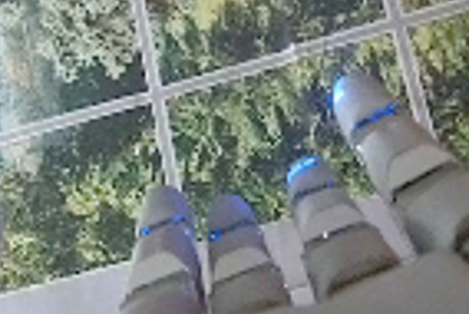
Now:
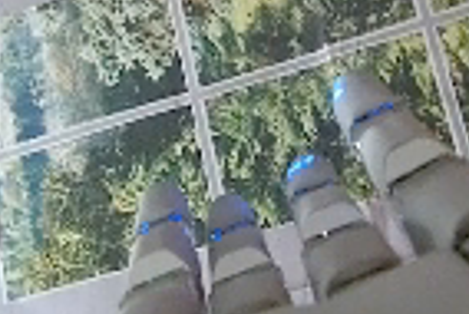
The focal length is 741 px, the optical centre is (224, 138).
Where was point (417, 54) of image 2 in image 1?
[386, 55]
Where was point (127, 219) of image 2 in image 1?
[83, 222]
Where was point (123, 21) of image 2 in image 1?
[84, 16]
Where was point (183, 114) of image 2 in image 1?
[142, 113]
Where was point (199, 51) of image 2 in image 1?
[161, 48]
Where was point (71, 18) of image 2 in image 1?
[29, 12]
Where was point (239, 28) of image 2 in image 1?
[203, 25]
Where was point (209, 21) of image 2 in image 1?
[173, 18]
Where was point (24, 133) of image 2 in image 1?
out of view
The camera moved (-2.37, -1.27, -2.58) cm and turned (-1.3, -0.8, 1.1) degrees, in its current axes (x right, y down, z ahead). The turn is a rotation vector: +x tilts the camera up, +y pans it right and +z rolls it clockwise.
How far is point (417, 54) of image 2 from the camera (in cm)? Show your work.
Match in image 1: (386, 55)
Lens distortion: small, but non-square pixels can throw off triangulation
Estimated depth ≈ 60.4 cm
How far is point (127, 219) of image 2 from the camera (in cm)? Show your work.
Match in image 1: (83, 222)
Lens distortion: small, but non-square pixels can throw off triangulation
Estimated depth ≈ 62.2 cm
